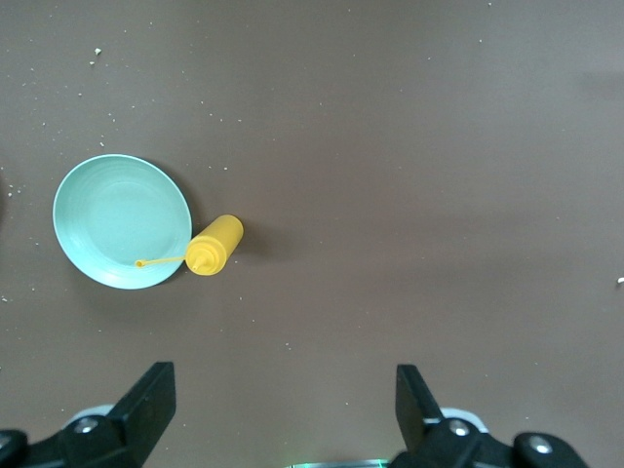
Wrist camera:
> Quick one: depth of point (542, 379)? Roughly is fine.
64 cm
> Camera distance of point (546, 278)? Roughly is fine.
60 cm
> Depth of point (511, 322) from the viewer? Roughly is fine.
61 cm
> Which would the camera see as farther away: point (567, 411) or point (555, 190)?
Point (567, 411)
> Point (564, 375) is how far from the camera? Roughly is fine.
64 cm
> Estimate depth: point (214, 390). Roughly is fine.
63 cm
